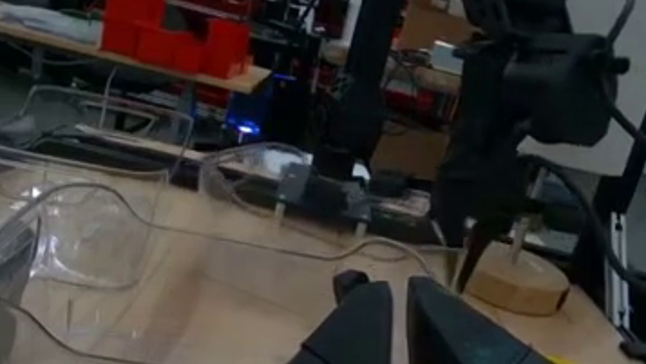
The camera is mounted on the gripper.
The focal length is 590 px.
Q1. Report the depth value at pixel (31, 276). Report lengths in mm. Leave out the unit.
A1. 466

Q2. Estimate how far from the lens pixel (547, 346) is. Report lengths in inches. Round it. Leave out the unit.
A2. 22

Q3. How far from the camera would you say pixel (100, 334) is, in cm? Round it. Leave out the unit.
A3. 42

